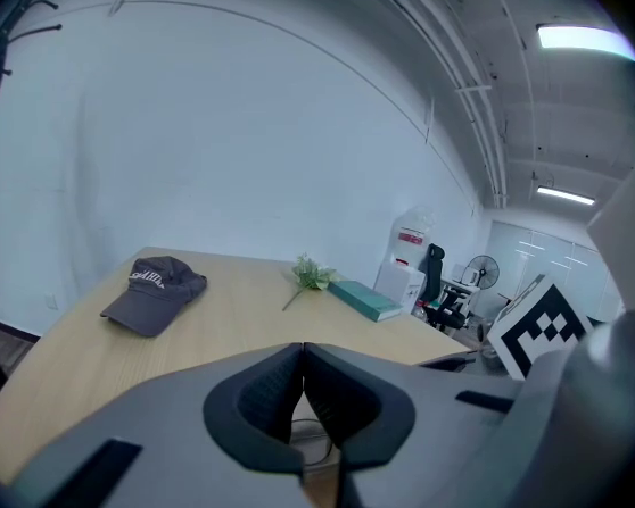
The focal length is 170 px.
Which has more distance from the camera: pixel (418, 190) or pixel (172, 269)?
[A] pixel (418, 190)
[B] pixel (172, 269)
[A] pixel (418, 190)

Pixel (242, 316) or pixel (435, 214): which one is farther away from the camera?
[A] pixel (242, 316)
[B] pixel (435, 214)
[B] pixel (435, 214)

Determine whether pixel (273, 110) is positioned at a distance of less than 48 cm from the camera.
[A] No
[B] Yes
[A] No

